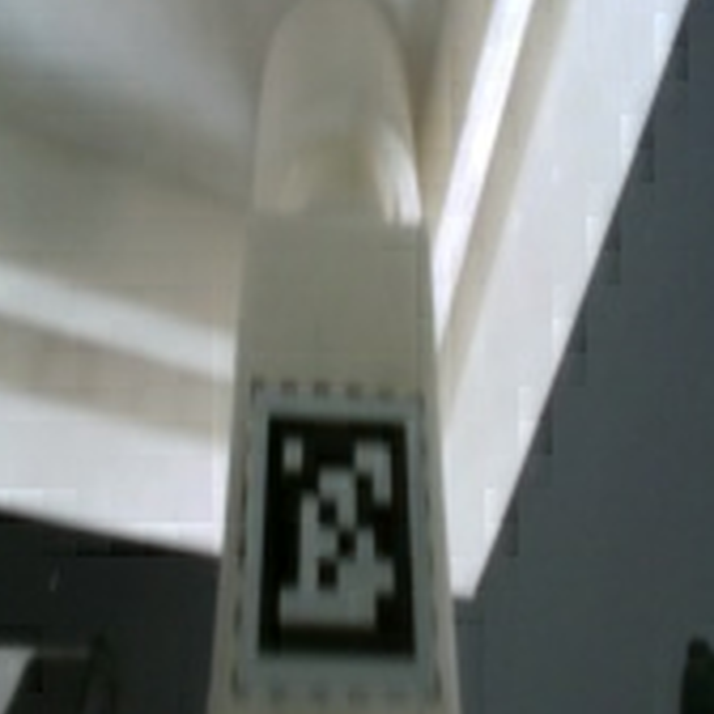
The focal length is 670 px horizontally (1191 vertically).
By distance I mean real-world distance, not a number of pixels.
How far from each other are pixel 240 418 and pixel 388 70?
0.170 feet

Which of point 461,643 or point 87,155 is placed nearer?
point 87,155

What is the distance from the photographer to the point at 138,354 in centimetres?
15.1

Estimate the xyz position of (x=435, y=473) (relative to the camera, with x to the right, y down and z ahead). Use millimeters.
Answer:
(11, 9, 94)

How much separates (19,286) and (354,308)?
70 mm

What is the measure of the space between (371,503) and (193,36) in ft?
0.249

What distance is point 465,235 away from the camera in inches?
5.09

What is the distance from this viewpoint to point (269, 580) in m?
0.087

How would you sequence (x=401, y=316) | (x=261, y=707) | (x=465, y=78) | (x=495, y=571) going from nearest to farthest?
(x=261, y=707)
(x=401, y=316)
(x=465, y=78)
(x=495, y=571)

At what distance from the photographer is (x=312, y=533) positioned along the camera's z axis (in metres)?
0.090

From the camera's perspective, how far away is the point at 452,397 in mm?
145

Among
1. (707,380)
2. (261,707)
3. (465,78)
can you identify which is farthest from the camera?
(707,380)

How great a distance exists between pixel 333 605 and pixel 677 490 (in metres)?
0.155

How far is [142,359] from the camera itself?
5.94 inches

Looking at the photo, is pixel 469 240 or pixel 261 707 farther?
pixel 469 240

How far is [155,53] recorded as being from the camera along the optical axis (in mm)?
139

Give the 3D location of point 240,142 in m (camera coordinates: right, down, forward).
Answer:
(-0.026, -0.027, 0.147)

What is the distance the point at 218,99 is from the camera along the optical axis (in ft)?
0.471

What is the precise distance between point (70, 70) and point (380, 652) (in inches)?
3.92

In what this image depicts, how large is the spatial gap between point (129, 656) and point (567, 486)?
0.142m

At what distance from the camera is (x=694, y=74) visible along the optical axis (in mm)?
151

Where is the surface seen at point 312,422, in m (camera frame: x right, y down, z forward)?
(-0.006, 0.005, 0.095)

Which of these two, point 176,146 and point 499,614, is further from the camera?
point 499,614
